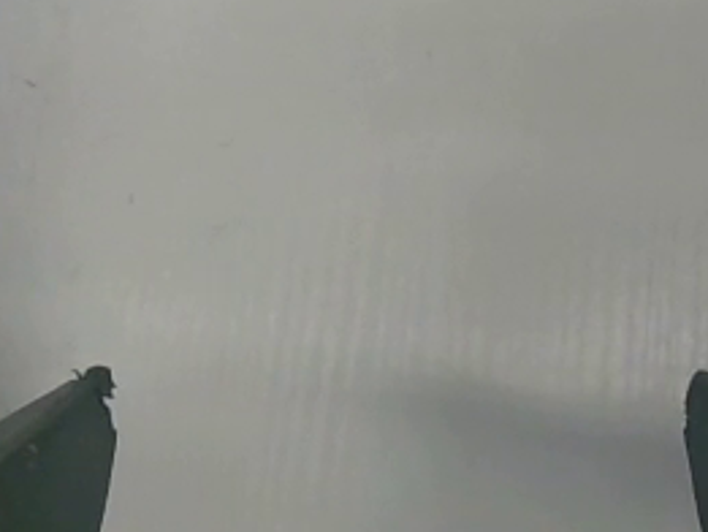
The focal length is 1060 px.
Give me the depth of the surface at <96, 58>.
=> The camera is 29.2cm from the surface at <96, 58>.
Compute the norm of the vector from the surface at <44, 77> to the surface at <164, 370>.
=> Just about 9.1cm.
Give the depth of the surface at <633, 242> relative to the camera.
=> I'd estimate 22.9cm.
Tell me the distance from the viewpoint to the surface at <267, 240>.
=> 26.5cm from the camera.
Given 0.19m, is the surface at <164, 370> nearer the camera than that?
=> no
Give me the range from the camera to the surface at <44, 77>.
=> I'd estimate 29.8cm.
